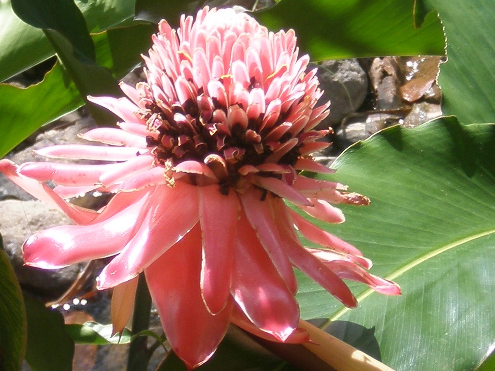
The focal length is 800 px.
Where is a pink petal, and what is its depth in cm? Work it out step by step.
Location: (262, 289)
Endpoints: (240, 221), (285, 338)
Size in the image = √((285 − 240)² + (338 − 221)²) = 125 px
Real size ≈ 5.6 cm
Distance = focal length × real size / size in the image = 800 × 5.6 / 125 = 35.8 cm
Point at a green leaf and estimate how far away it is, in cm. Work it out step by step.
Location: (96, 334)
Endpoints: (65, 330), (130, 337)
Size in the image = √((130 − 65)² + (337 − 330)²) = 65 px
Real size ≈ 4.4 cm
Distance = focal length × real size / size in the image = 800 × 4.4 / 65 = 54.2 cm
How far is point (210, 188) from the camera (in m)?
0.374
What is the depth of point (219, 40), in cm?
39.0
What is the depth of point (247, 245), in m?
0.371
